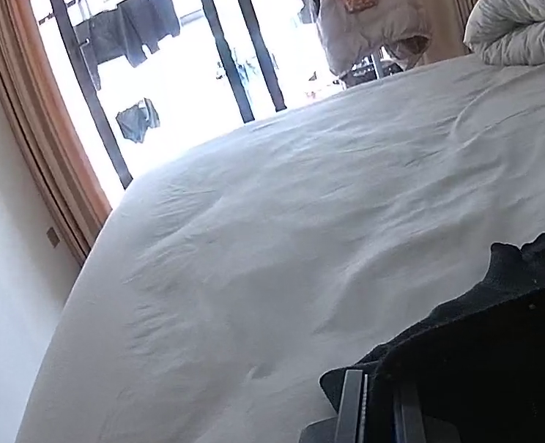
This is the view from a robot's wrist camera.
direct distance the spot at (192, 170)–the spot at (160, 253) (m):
0.525
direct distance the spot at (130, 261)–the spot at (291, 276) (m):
0.408
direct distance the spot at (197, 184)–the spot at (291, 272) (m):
0.626
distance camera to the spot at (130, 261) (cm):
86.3
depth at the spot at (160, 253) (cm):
83.7
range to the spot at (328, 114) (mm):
1388
